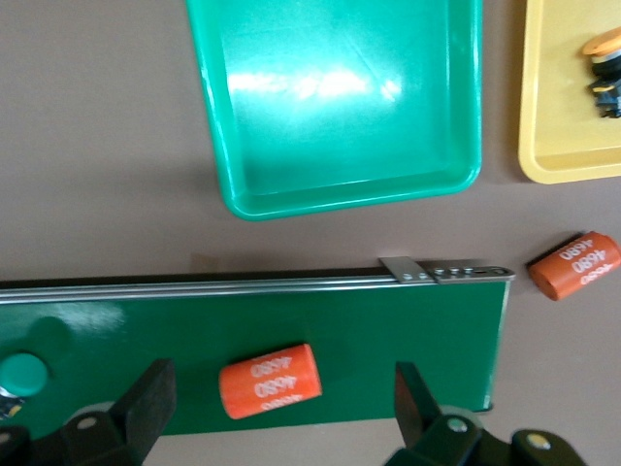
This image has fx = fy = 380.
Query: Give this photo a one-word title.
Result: Conveyor
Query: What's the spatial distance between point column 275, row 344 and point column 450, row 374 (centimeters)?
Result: 18.3 cm.
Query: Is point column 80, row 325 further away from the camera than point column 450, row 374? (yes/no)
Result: No.
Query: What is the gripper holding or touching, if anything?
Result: Nothing, it appears empty
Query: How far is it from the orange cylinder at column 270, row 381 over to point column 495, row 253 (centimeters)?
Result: 28.1 cm.
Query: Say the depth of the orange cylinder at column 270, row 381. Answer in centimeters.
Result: 33.0 cm.
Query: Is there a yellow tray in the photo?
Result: Yes, part of a yellow tray is visible in the top right corner.
